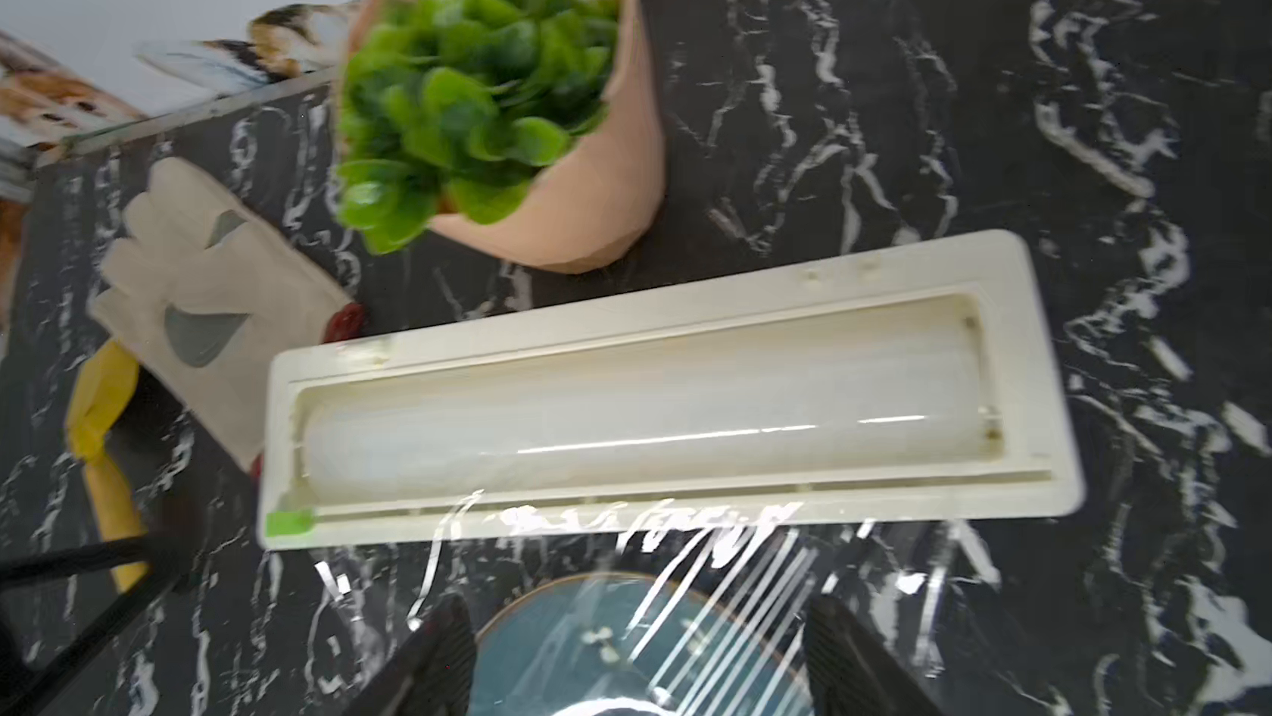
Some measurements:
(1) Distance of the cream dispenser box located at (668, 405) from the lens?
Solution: 22.3 cm.
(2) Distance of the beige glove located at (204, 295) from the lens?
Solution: 39.0 cm.
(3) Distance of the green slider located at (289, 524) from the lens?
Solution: 27.0 cm.
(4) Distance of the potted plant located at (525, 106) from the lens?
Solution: 17.9 cm.
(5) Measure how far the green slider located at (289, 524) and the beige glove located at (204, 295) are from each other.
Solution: 22.5 cm.
